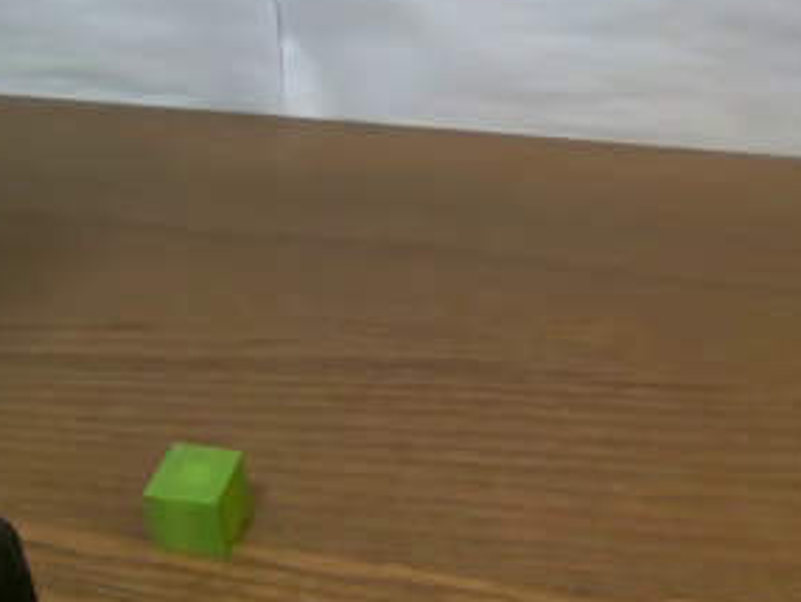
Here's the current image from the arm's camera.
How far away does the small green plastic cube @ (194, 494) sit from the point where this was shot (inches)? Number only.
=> 12.0
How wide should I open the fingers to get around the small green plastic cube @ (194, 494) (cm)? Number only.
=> 3.4
